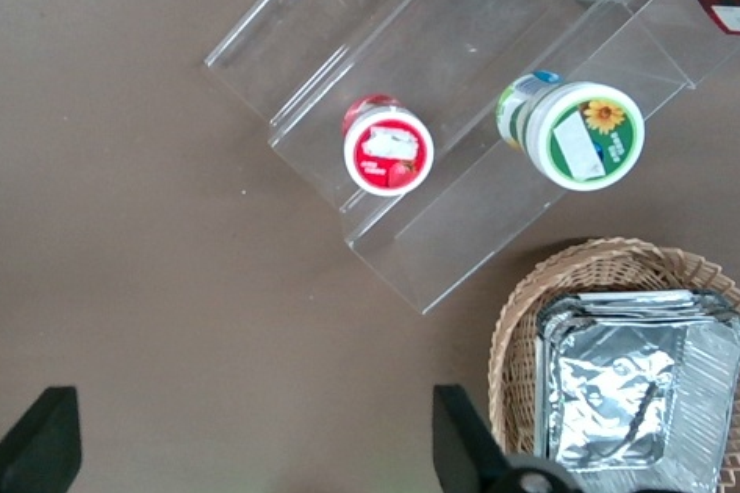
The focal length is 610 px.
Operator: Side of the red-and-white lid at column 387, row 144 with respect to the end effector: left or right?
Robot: right
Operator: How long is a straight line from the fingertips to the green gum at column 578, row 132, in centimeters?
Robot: around 22.2 centimeters
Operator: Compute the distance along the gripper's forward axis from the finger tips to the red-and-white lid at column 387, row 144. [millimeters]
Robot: around 222 millimeters
